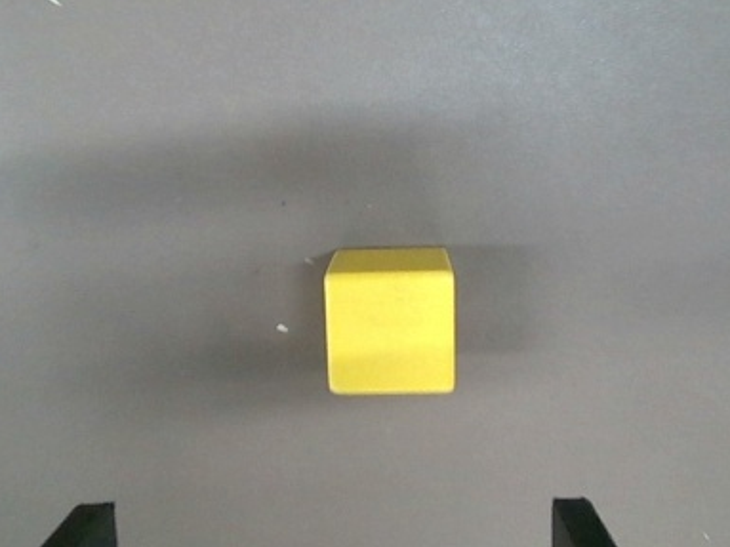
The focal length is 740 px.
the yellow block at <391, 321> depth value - 28.6 cm
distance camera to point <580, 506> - 14.1 cm
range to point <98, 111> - 32.1 cm
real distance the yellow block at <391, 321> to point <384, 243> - 5.3 cm
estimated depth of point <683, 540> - 35.4 cm
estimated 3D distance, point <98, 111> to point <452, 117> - 15.4 cm
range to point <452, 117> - 31.4 cm
